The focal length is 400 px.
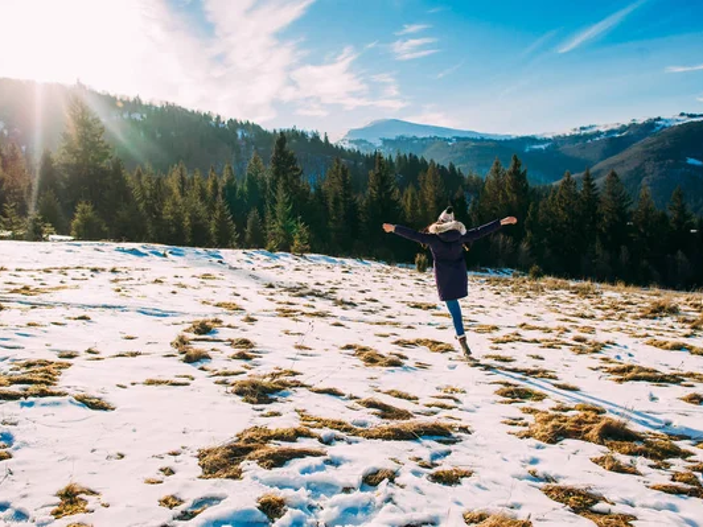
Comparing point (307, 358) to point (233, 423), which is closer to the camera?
point (233, 423)

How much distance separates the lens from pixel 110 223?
128 ft

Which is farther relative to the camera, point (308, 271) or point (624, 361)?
point (308, 271)

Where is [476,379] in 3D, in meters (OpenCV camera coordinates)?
(1.94, 1.81, 6.31)

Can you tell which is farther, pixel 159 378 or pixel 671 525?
pixel 159 378

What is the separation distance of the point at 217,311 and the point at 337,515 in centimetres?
751

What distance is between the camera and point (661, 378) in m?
6.48

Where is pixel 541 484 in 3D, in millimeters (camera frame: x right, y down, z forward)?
(1603, 1867, 3438)

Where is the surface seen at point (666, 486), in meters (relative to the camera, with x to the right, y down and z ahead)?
(2.63, 1.86, 3.40)

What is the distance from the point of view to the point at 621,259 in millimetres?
54710

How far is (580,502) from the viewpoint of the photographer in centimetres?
318

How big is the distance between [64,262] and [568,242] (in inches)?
2345

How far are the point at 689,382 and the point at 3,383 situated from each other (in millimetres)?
9248

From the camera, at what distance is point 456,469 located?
3.57 metres

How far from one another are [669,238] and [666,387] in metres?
66.3

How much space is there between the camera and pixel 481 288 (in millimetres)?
19172

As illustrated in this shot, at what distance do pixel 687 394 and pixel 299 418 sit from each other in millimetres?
5467

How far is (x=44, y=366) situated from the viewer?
500 cm

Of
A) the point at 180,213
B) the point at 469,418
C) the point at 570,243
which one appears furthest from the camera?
the point at 570,243

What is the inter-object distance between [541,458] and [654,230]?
6817 centimetres

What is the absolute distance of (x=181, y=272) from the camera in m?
14.7

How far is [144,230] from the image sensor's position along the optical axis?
3697 centimetres

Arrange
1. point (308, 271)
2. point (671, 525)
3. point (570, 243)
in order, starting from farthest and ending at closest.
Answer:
point (570, 243), point (308, 271), point (671, 525)
